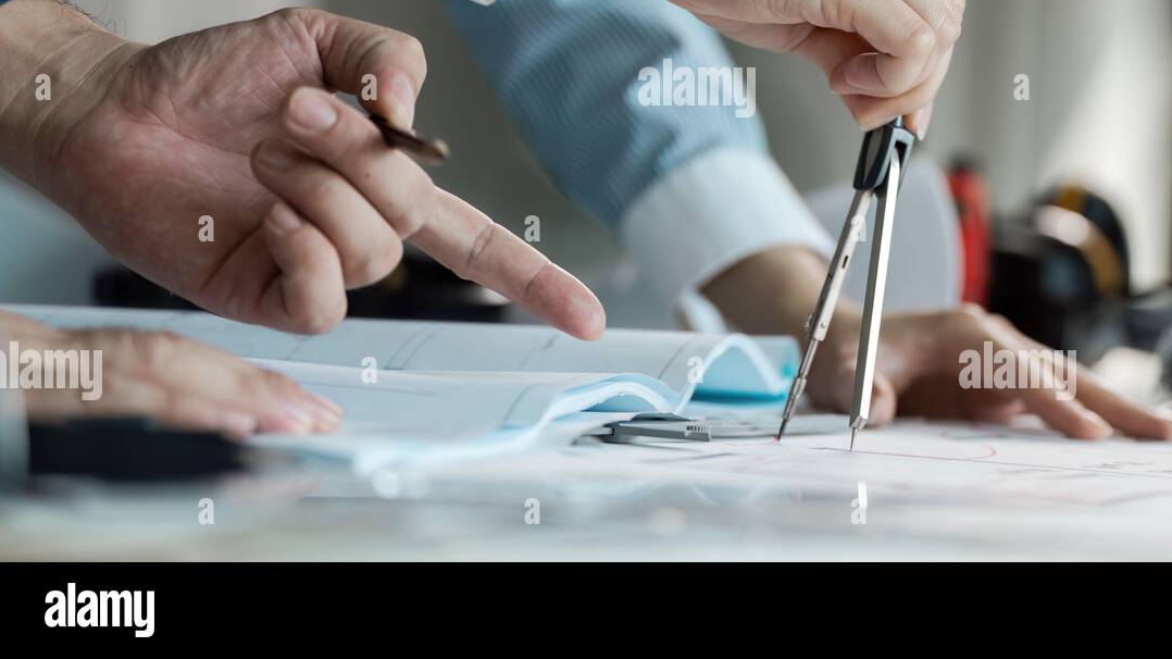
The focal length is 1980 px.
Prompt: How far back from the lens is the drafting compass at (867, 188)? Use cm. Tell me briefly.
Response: Around 68.4 cm.

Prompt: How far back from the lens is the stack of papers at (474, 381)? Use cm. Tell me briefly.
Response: Around 63.9 cm.

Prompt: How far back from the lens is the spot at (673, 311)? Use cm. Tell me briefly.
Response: Around 95.4 cm.

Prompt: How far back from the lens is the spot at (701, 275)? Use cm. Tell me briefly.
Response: Around 93.1 cm.

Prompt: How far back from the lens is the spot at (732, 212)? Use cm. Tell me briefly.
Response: Around 92.3 cm.

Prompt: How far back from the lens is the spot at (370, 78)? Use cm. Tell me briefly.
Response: Around 56.9 cm.

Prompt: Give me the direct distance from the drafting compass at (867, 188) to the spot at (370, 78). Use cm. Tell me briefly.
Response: Just about 19.4 cm.

